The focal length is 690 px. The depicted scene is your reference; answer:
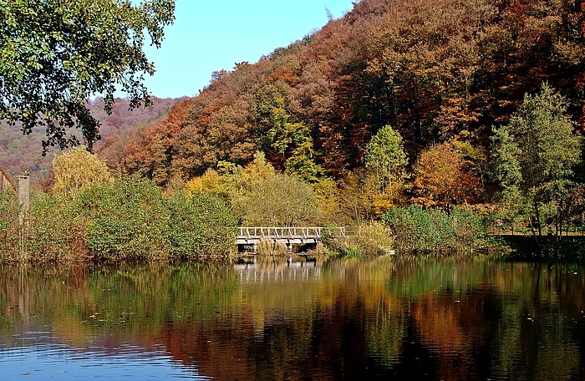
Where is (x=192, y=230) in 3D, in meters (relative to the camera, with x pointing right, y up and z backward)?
(-5.30, -2.11, -36.44)

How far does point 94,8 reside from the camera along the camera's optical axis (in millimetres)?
9984

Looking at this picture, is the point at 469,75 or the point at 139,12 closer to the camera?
the point at 139,12

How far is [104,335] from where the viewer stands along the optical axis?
569 inches

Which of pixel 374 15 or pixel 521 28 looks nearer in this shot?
pixel 521 28

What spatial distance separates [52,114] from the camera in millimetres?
10633

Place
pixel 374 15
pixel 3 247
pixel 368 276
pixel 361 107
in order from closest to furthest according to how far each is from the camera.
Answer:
pixel 368 276 < pixel 3 247 < pixel 361 107 < pixel 374 15

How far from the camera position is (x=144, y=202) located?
35375 millimetres

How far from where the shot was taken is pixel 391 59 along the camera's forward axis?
164ft

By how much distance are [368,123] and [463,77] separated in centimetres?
1090

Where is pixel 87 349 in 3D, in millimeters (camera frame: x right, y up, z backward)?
(-3897, -3024, -13047)

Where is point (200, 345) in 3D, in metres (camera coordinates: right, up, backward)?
(-1.78, -3.01, -13.33)

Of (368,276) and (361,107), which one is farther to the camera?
(361,107)

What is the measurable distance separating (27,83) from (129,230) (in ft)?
79.6

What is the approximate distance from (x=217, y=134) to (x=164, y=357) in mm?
58671

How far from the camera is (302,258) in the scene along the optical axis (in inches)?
1526

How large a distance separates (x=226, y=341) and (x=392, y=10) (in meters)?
59.6

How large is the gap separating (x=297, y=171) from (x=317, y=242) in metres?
16.4

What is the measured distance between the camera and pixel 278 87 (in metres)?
66.1

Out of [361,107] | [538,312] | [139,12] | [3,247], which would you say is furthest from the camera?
[361,107]

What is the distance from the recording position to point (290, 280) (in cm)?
2603

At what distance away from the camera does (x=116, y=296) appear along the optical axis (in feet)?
69.5

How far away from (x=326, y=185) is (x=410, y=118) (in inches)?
325
